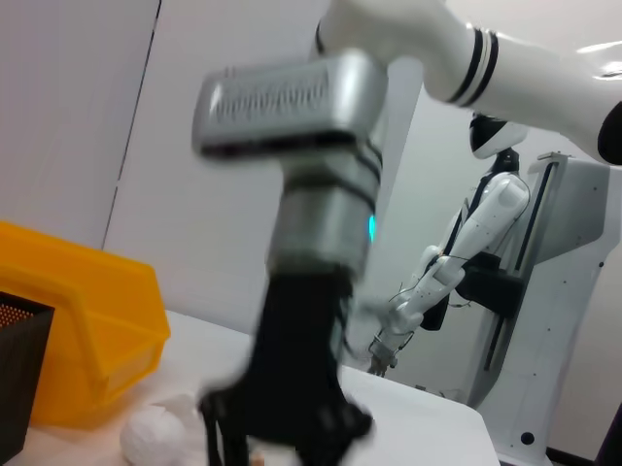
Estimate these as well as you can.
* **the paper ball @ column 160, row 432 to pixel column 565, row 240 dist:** 194 cm
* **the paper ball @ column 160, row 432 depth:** 47 cm
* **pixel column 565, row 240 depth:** 211 cm
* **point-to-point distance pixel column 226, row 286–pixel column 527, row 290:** 155 cm
